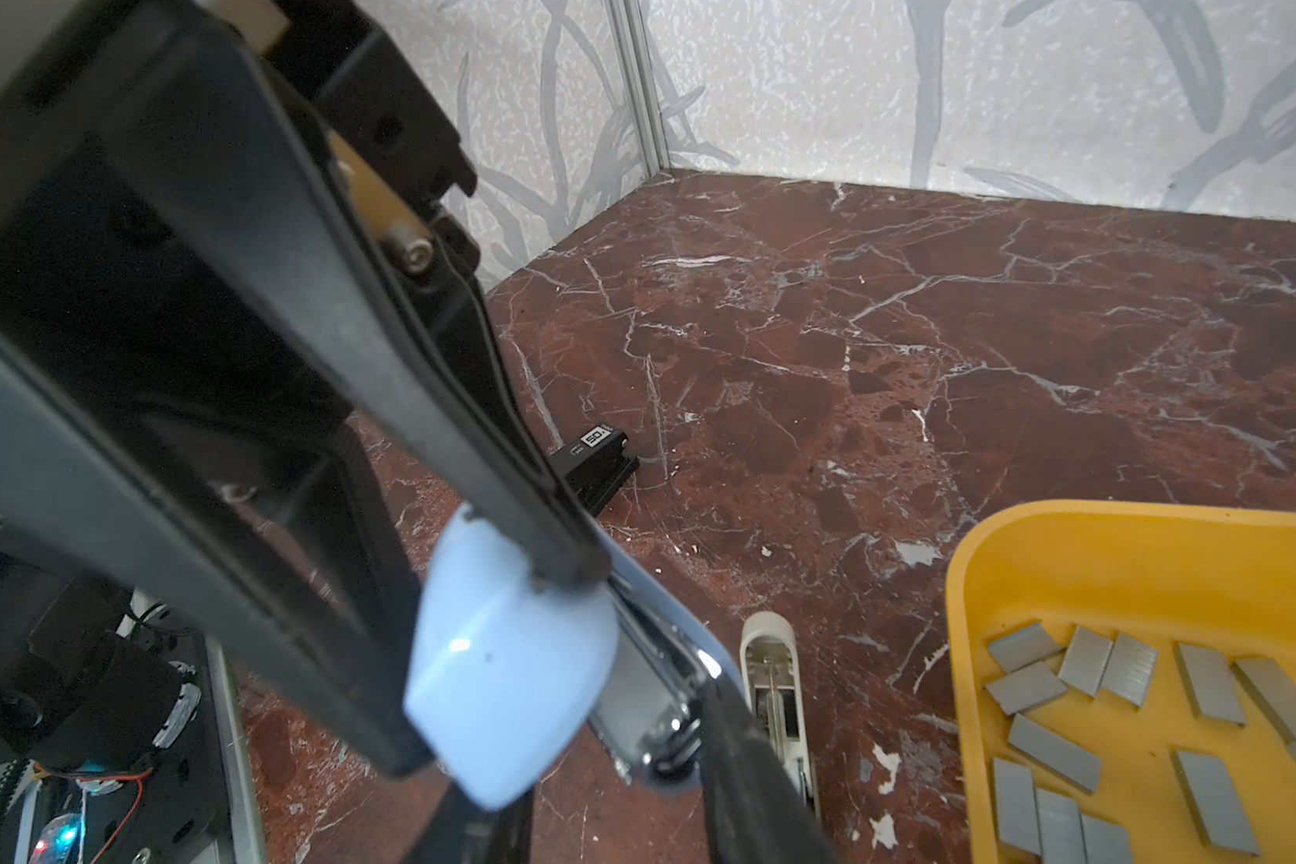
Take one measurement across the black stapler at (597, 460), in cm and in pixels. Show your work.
Actual size ~ 4.5 cm
Edge pixels: (580, 438), (619, 489)
Apparent size = sqrt((619 - 580)**2 + (489 - 438)**2) = 64 px
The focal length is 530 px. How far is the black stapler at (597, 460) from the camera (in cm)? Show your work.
Distance = focal length * actual size / apparent size = 530 * 4.5 / 64 = 37.3 cm
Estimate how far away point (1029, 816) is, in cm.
19.5
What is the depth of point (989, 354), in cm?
36.4
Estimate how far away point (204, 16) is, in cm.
6.7
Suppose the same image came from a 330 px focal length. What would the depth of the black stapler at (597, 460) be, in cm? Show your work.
Distance = focal length * actual size / apparent size = 330 * 4.5 / 64 = 23.2 cm
